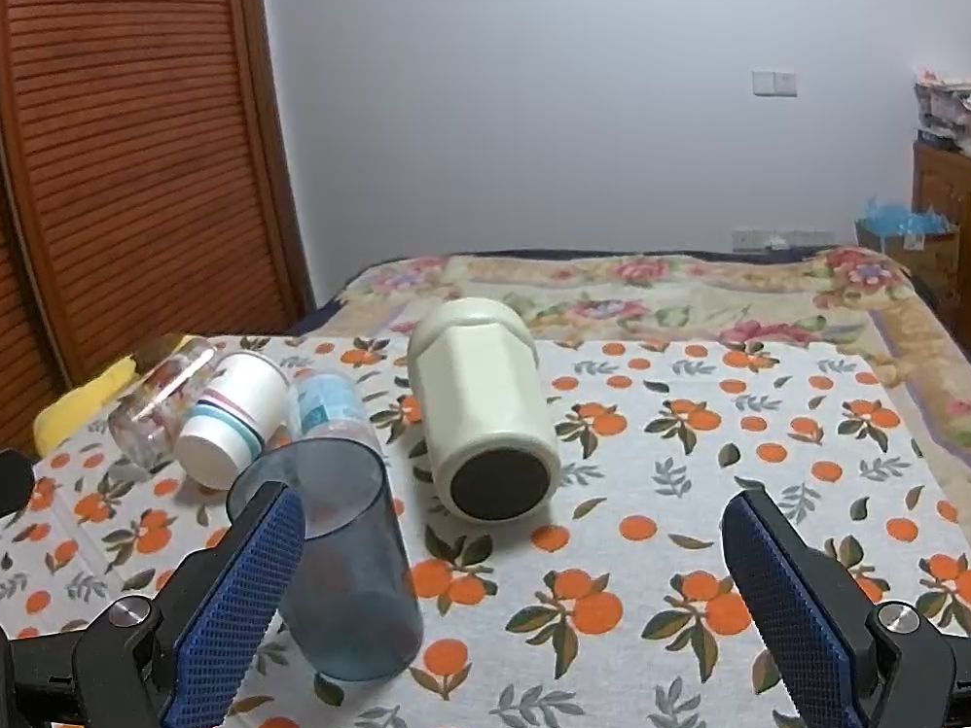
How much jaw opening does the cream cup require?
7.1 cm

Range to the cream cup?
30.1 cm

